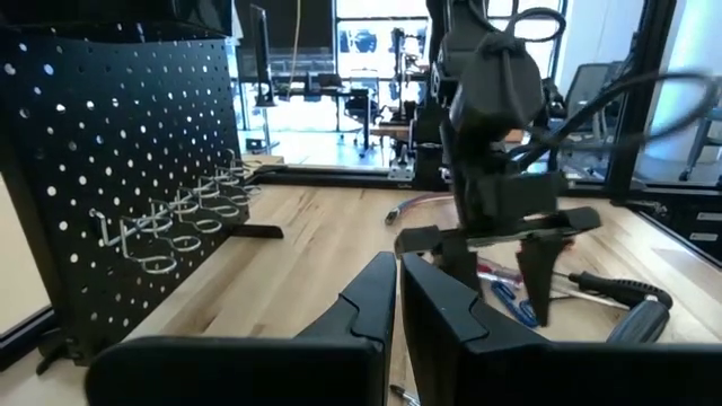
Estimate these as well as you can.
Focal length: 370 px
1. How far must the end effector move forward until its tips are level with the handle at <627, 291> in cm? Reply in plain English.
Along where the gripper points, the separation between its tips and the handle at <627, 291> is 25.3 cm.
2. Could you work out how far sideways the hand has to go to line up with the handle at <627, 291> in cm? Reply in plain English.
The arm's lateral step to align the jaws with the handle at <627, 291> is 28.4 cm to the right.
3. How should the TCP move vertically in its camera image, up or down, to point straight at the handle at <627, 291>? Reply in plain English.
To face the handle at <627, 291> head-on, the arm should shift in its camera frame down.
